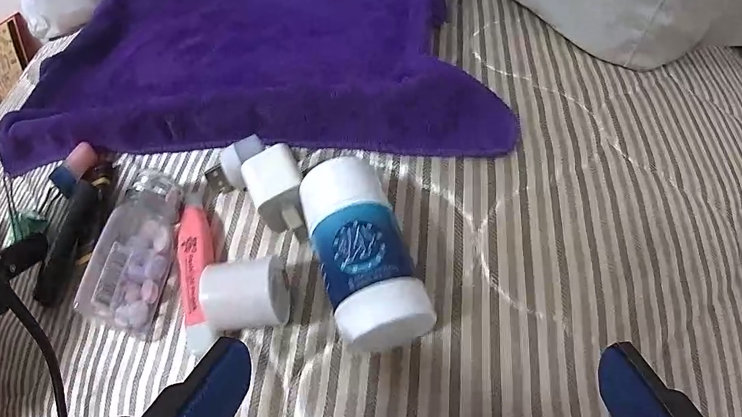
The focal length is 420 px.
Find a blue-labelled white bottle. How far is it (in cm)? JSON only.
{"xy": [380, 302], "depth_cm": 13.8}
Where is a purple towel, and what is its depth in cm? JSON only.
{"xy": [308, 44], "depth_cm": 25.7}
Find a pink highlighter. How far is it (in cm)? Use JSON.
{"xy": [193, 235], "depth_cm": 17.7}
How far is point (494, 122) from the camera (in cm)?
20.3
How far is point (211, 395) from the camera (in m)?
0.083
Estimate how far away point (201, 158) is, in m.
0.214
